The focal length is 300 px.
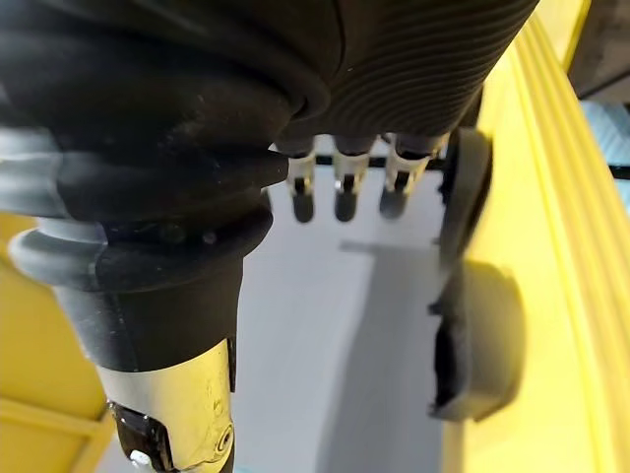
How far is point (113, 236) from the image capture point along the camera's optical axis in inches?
2.17

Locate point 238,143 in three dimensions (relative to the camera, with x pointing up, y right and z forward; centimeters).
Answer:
(2.0, -1.3, 5.6)

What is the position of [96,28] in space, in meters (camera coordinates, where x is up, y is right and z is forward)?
(0.029, -0.028, 0.039)

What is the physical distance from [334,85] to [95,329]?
0.077m

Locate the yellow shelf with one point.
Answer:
(551, 247)

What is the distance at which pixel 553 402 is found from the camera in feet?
0.461

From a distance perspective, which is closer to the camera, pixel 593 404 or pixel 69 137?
pixel 69 137

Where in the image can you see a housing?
(482, 345)

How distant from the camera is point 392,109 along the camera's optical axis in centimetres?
8.5

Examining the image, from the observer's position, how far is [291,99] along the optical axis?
0.061 metres

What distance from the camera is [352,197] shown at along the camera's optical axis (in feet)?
0.590

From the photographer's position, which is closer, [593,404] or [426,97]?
[426,97]

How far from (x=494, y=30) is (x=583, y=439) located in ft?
0.491

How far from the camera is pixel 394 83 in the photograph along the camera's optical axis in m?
0.074

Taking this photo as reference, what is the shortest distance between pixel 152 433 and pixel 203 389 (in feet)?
0.063

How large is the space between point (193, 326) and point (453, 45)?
85 mm

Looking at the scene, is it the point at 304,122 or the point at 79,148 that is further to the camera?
the point at 304,122

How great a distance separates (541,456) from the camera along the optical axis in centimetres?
14.2

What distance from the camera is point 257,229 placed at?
6.9cm
